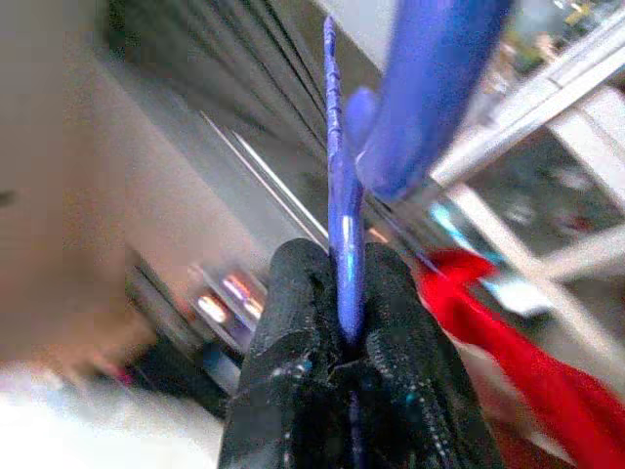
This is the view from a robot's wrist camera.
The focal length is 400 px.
**Estimate the camera's range to pixel (x=530, y=134).**
89.4 centimetres

**From the viewpoint of this shot, is pixel (x=545, y=140) under 200 centimetres away? (yes/no)**
Yes

**Which is the more distant of pixel (x=508, y=128) and pixel (x=270, y=302)?**
Pixel (x=508, y=128)

**Pixel (x=414, y=324) is how far from the camera?**
6.5 centimetres

**What distance is pixel (x=616, y=197) from the camera at?**
84.8 centimetres

**Pixel (x=559, y=50) — depth?**
84.2 centimetres

**how far is pixel (x=559, y=50) from pixel (x=270, y=302) in real life**
101.8 centimetres

